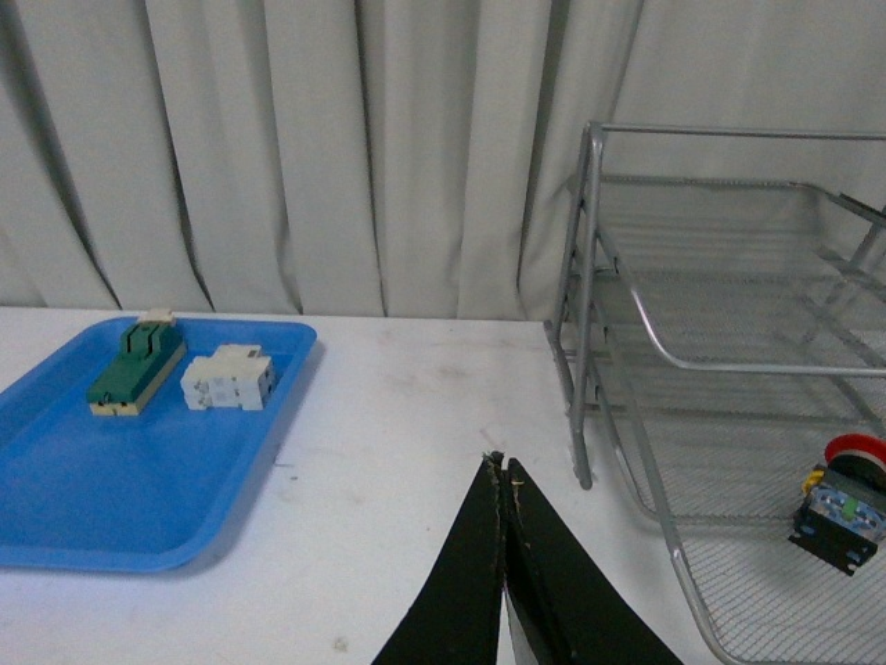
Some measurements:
Checking: how far is the blue tray at [83, 478] from the green block at [136, 376]?
[A] 0.106 m [B] 0.061 m [C] 0.183 m [D] 0.319 m
=> A
Check the length of the green block at [136, 376].
[A] 0.064 m [B] 0.122 m
=> B
From where this photo was taken, how far away is the rack at [589, 306]?
[A] 0.774 m [B] 0.444 m [C] 0.255 m [D] 0.146 m
=> B
